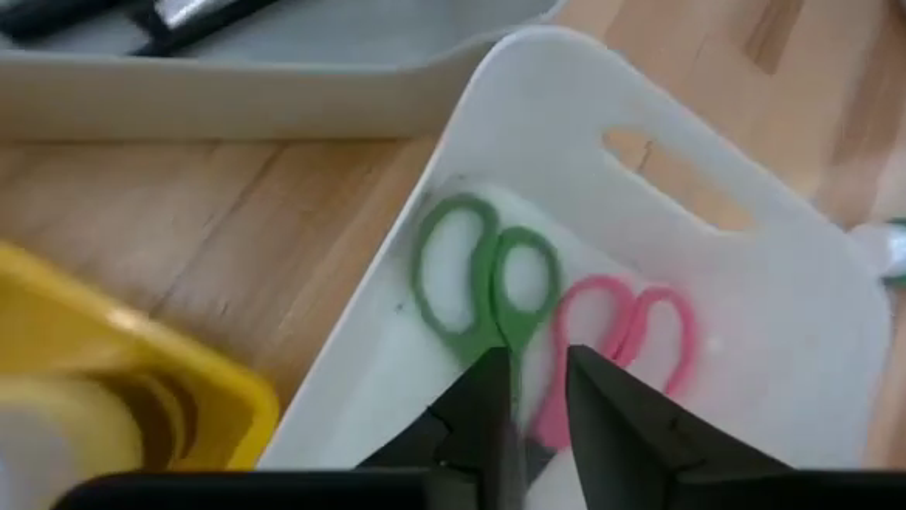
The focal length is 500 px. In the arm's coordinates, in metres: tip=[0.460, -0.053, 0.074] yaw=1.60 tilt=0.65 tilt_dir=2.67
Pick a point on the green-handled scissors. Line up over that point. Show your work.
Green-handled scissors: at (504, 326)
Going straight down, the gripper lands at: (454, 380)
Offset right in the image ≈ 0.016 m
Offset up in the image ≈ 0.020 m
Image right, in the arm's axes = (cos(yaw), sin(yaw)) = (cos(1.60), sin(1.60)) = (-0.029, 1.000)
Image up, in the arm's axes = (-sin(yaw), cos(yaw)) = (-1.000, -0.029)
Move = offset right · image right + offset up · image up = 0.016 · (-0.029, 1.000) + 0.020 · (-1.000, -0.029) = (-0.020, 0.015) m
Target = tip + move = (0.460, -0.053) + (-0.020, 0.015) = (0.440, -0.038) m
Distance to move = √((-0.020)² + 0.015²) = 0.025 m
Lined up to begin with (within 0.02 m)? 0.025 ≥ 0.02, so no
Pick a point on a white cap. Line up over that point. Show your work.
White cap: at (892, 245)
Going straight down, the gripper lands at: (454, 380)
Offset right in the image ≈ 0.205 m
Offset up in the image ≈ 0.062 m
Image right, in the arm's axes = (cos(yaw), sin(yaw)) = (cos(1.60), sin(1.60)) = (-0.029, 1.000)
Image up, in the arm's axes = (-sin(yaw), cos(yaw)) = (-1.000, -0.029)
Move = offset right · image right + offset up · image up = 0.205 · (-0.029, 1.000) + 0.062 · (-1.000, -0.029) = (-0.068, 0.203) m
Target = tip + move = (0.460, -0.053) + (-0.068, 0.203) = (0.392, 0.150) m
Distance to move = √((-0.068)² + 0.203²) = 0.214 m
Lined up to begin with (within 0.02 m)? 0.214 ≥ 0.02, so no
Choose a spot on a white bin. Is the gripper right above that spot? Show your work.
White bin: at (782, 289)
Going straight down, the gripper lands at: (454, 380)
Offset right in the image ≈ 0.098 m
Offset up in the image ≈ 0.029 m
Image right, in the arm's axes = (cos(yaw), sin(yaw)) = (cos(1.60), sin(1.60)) = (-0.029, 1.000)
Image up, in the arm's axes = (-sin(yaw), cos(yaw)) = (-1.000, -0.029)
Move = offset right · image right + offset up · image up = 0.098 · (-0.029, 1.000) + 0.029 · (-1.000, -0.029) = (-0.032, 0.097) m
Target = tip + move = (0.460, -0.053) + (-0.032, 0.097) = (0.428, 0.044) m
Distance to move = √((-0.032)² + 0.097²) = 0.102 m
Lined up (within 0.02 m)? 0.102 ≥ 0.02, so no
